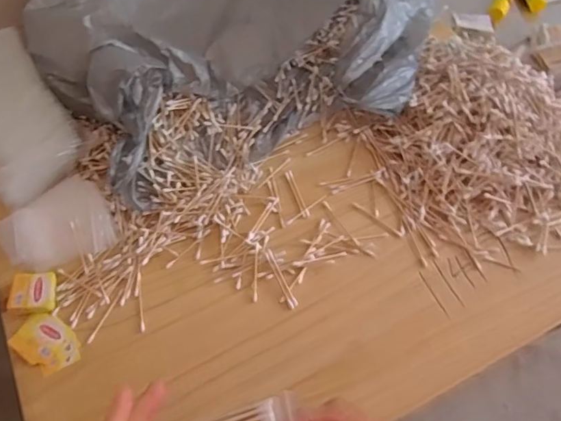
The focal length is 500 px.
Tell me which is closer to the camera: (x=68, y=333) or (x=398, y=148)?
(x=68, y=333)

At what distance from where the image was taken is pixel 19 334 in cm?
54.5

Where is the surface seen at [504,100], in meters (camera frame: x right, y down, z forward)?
(0.288, -0.145, 0.680)

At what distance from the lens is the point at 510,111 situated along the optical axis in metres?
0.68

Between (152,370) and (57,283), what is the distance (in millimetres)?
151

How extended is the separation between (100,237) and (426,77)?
0.49 metres

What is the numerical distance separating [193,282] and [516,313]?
367mm

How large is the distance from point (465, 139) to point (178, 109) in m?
0.38

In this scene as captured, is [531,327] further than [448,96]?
No

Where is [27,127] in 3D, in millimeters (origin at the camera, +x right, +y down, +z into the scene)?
(-322, -105, 597)

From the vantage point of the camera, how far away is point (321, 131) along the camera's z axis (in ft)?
2.31

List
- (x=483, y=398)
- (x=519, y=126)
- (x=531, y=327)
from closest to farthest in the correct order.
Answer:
(x=531, y=327) < (x=519, y=126) < (x=483, y=398)

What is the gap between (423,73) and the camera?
2.394ft

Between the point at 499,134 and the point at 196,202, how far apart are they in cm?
39.8

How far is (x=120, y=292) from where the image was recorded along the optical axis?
1.899ft

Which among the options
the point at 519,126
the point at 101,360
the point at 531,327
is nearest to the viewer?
the point at 101,360

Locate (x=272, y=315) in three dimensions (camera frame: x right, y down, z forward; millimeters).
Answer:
(-12, 118, 591)

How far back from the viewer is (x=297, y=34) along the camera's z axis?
25.87 inches

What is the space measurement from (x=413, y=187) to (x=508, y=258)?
0.434 ft

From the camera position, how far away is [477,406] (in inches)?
39.73

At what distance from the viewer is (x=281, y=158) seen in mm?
685

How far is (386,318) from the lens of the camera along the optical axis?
601mm

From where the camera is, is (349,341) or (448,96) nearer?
(349,341)
